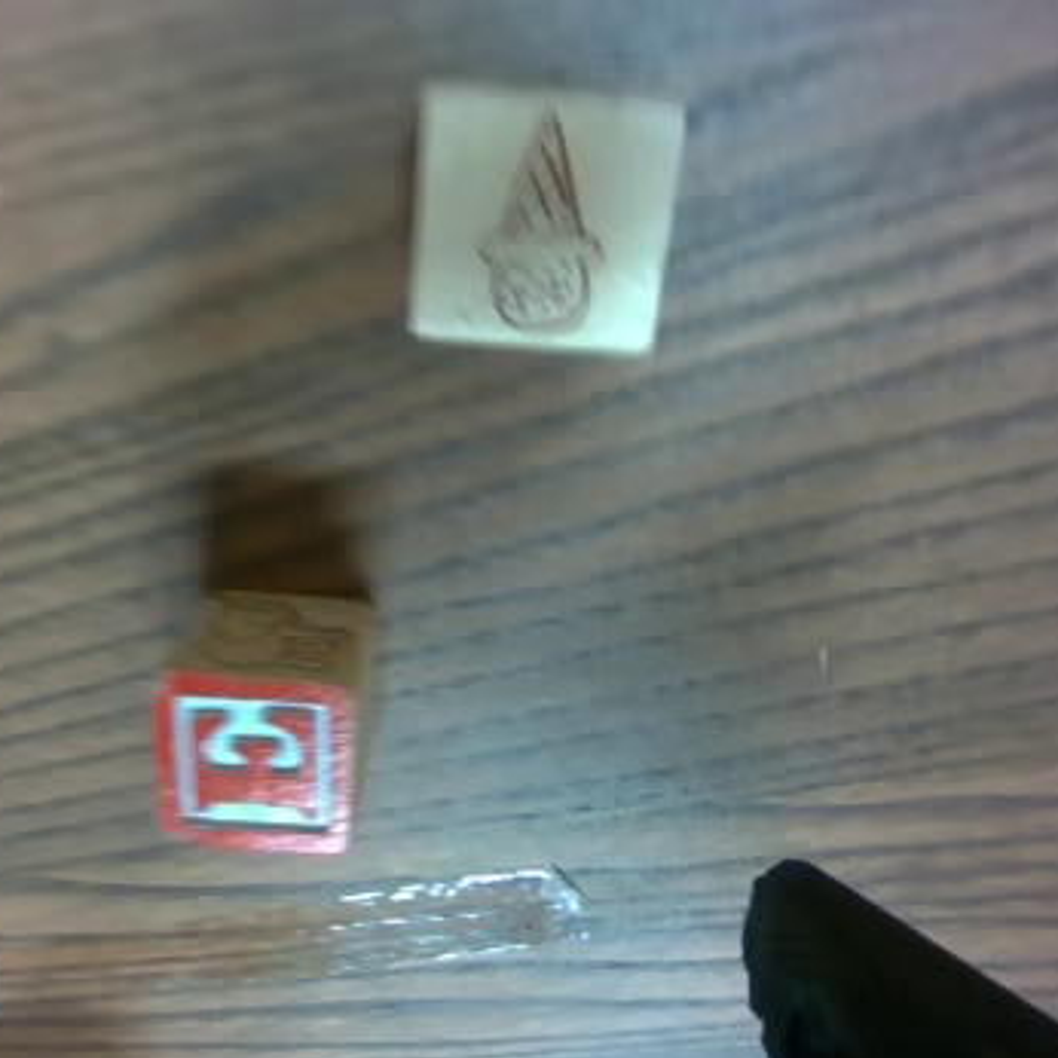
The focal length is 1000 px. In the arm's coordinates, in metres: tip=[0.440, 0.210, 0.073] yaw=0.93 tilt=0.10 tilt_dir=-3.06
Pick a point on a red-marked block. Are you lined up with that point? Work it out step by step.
Red-marked block: pixel (261, 689)
Going straight down, the gripper lands at: (418, 591)
Error right in the image ≈ -0.022 m
Error up in the image ≈ -0.004 m
Image right, in the arm's axes = (cos(yaw), sin(yaw)) = (cos(0.93), sin(0.93)) = (0.598, 0.802)
Image up, in the arm's axes = (-sin(yaw), cos(yaw)) = (-0.802, 0.598)
Move = error right × image right + error up × image up = -0.022 × (0.598, 0.802) + (-0.004) × (-0.802, 0.598) = (-0.010, -0.020) m
New position = tip + move = (0.440, 0.210) + (-0.010, -0.020) = (0.430, 0.190) m
Distance to move = √((-0.010)² + (-0.020)²) = 0.022 m
Lined up (within 0.02 m)? 0.022 ≥ 0.02, so no
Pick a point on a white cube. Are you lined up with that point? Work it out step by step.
White cube: pixel (548, 184)
Going straight down, the gripper lands at: (418, 591)
Error right in the image ≈ 0.015 m
Error up in the image ≈ 0.065 m
Image right, in the arm's axes = (cos(yaw), sin(yaw)) = (cos(0.93), sin(0.93)) = (0.598, 0.802)
Image up, in the arm's axes = (-sin(yaw), cos(yaw)) = (-0.802, 0.598)
Move = error right × image right + error up × image up = 0.015 × (0.598, 0.802) + 0.065 × (-0.802, 0.598) = (-0.043, 0.051) m
New position = tip + move = (0.440, 0.210) + (-0.043, 0.051) = (0.397, 0.261) m
Distance to move = √((-0.043)² + 0.051²) = 0.067 m
Lined up (within 0.02 m)? 0.067 ≥ 0.02, so no
